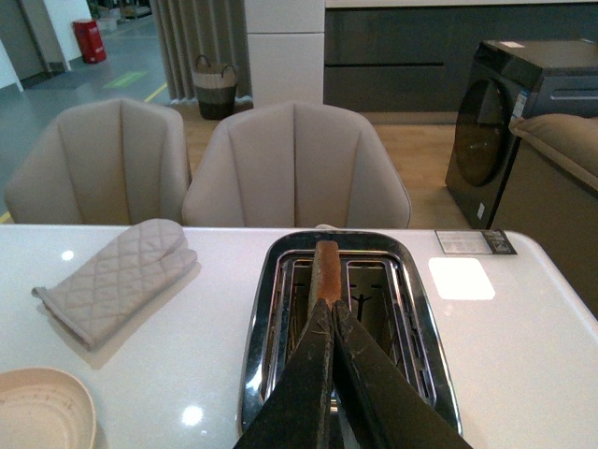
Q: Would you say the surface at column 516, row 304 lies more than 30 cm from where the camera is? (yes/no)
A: Yes.
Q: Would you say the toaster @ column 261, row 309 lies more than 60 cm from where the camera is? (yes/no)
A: No.
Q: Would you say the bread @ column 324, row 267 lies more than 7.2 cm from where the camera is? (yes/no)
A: Yes.
